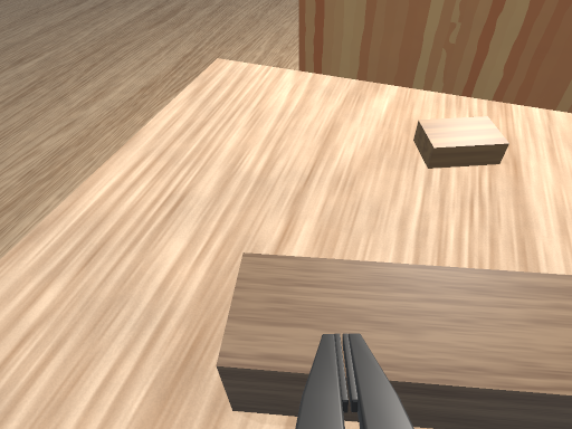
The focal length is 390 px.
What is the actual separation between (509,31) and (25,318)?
23.37 inches

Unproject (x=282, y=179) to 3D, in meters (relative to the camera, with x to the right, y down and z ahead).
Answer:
(-0.002, -0.022, 0.239)

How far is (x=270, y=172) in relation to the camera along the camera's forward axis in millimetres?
244

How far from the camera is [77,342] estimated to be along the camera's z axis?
17.1 centimetres

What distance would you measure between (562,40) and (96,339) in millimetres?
605

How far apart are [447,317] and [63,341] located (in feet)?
0.510

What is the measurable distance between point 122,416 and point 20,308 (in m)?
0.075

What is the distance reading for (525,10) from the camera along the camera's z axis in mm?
473

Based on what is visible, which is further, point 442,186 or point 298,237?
point 442,186

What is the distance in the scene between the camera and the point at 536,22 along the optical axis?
18.82 inches

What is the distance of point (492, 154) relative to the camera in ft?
0.781

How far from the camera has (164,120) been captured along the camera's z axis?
28.7 cm

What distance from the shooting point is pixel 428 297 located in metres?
0.133

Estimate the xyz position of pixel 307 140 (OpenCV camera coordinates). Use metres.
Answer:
(0.015, -0.051, 0.267)

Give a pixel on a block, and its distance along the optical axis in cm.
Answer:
(438,344), 12.2 cm

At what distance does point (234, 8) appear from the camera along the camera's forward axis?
253.8 cm
